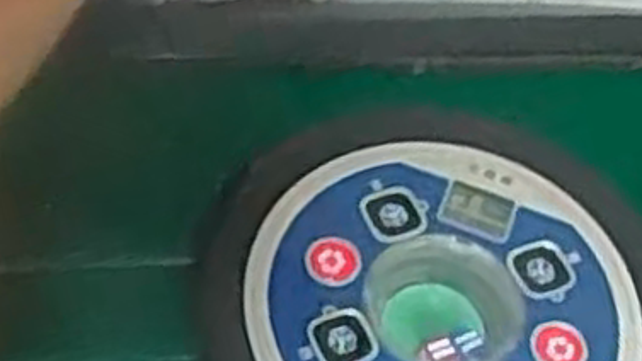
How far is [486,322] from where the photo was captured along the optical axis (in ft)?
1.569

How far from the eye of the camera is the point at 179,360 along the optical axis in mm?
497

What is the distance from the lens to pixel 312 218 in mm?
483

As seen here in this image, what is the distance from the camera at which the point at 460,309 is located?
0.482m

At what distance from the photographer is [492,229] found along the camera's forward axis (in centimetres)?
49.1

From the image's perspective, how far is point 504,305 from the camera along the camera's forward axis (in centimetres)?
47.6

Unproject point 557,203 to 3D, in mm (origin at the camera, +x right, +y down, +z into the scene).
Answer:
(97, 10, 501)

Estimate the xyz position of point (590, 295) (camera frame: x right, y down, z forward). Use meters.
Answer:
(0.106, 0.046, 0.479)

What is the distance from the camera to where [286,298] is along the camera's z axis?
46.3cm

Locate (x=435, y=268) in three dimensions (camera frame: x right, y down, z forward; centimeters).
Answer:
(4.6, 3.6, 49.0)

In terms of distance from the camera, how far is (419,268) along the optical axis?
19.32 inches

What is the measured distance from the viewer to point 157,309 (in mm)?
509

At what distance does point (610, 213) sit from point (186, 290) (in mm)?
181
